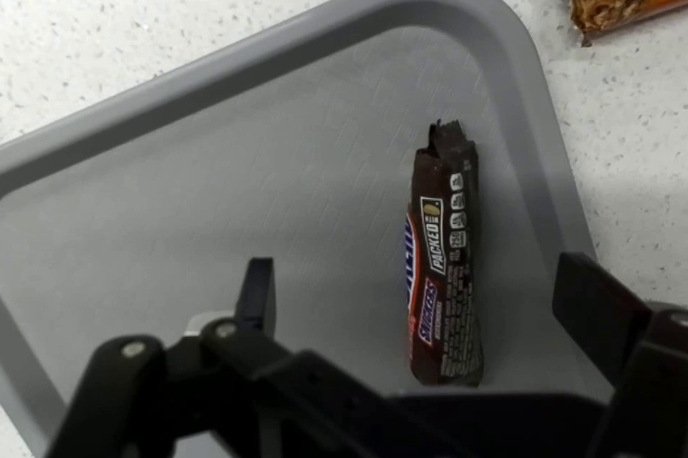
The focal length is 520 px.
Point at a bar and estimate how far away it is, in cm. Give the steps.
Location: (447, 251)
Endpoints: (406, 254), (474, 252)
Apparent size = √((474 − 406)² + (254 − 252)²) = 68 px
Actual size ≈ 3.3 cm
Distance from the camera = focal length × actual size / apparent size = 520 × 3.3 / 68 = 25.2 cm
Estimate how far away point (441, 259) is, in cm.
23.5
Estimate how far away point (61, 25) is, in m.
0.24
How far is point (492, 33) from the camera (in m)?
0.23
